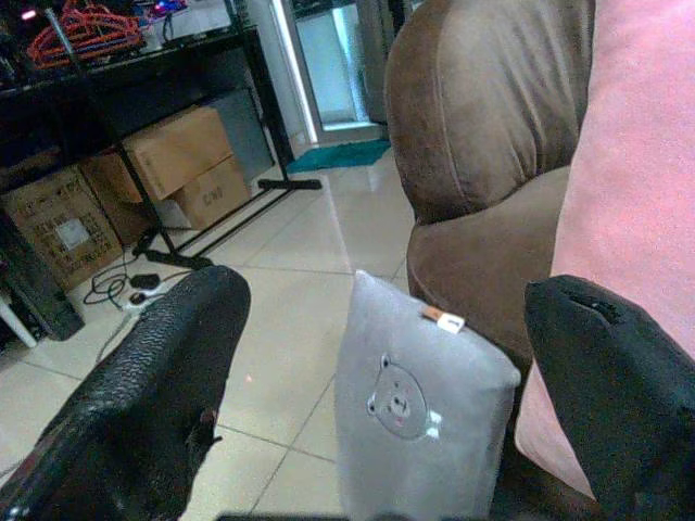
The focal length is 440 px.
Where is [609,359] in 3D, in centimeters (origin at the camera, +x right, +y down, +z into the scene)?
(4.3, 1.6, 7.3)

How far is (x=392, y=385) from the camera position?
46.7cm

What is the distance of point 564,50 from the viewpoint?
68.9cm

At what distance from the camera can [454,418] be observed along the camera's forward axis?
422 millimetres

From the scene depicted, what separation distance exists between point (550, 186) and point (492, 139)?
0.116m

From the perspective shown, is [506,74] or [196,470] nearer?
[196,470]

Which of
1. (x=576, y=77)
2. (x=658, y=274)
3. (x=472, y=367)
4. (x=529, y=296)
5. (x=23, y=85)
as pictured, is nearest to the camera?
(x=529, y=296)

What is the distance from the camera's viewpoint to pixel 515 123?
669mm

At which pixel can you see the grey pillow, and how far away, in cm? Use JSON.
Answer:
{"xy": [418, 417], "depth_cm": 44.2}

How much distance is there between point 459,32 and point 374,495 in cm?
62.0

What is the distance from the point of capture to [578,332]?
0.268 ft

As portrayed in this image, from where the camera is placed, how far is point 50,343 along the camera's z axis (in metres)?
1.347

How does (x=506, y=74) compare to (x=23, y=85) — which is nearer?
(x=506, y=74)

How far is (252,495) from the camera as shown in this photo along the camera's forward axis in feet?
2.566

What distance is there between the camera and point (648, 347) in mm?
68

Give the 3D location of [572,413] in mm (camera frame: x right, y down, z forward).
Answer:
(43, 30, 86)

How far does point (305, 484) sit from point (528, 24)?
84.4 centimetres

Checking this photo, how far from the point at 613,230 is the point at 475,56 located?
457 millimetres
